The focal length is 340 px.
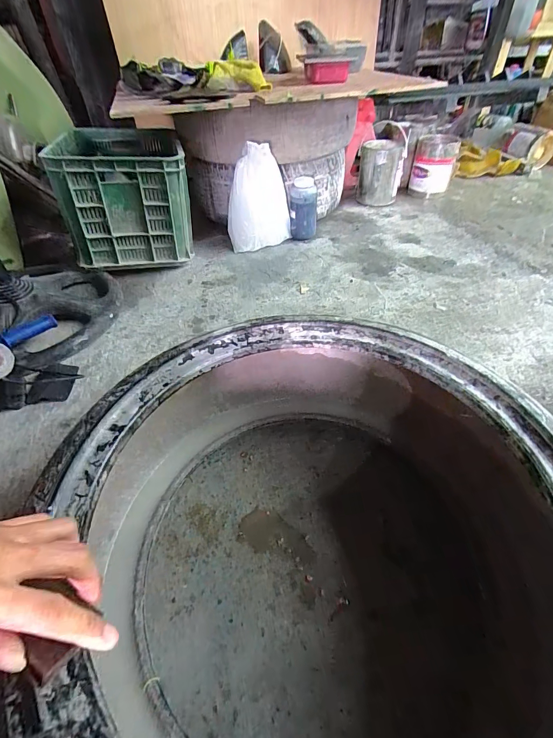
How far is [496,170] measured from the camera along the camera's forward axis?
5.299 feet

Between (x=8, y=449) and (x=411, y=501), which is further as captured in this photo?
(x=8, y=449)

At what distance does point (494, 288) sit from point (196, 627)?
1.053m

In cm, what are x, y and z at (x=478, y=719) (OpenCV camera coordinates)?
(20.9, 36.2, 35.5)

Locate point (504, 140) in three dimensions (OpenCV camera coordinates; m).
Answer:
(1.143, -1.143, 1.722)

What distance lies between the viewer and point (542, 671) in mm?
355

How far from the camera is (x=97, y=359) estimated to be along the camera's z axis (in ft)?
2.714

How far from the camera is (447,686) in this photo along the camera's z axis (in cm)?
38.3

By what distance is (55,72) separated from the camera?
1624 millimetres

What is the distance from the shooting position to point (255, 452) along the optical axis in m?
0.625

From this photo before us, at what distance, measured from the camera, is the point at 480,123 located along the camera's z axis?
190.9 cm

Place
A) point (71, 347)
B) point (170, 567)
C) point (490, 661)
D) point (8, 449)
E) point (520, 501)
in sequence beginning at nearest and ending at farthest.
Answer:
point (490, 661) → point (520, 501) → point (170, 567) → point (8, 449) → point (71, 347)

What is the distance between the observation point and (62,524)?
250mm

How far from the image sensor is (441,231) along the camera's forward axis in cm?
124.1

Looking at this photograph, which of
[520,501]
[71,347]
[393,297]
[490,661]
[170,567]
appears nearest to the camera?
[490,661]

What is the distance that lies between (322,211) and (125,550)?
1.252 metres

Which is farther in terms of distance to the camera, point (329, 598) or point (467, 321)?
point (467, 321)

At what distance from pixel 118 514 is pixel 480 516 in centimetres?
51.8

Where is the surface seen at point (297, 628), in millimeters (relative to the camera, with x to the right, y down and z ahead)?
(28, 337, 447)

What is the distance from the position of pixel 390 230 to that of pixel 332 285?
0.428 metres

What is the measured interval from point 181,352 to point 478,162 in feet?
6.120

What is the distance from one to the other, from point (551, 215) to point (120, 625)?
1756 mm

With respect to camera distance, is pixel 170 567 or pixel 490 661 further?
pixel 170 567
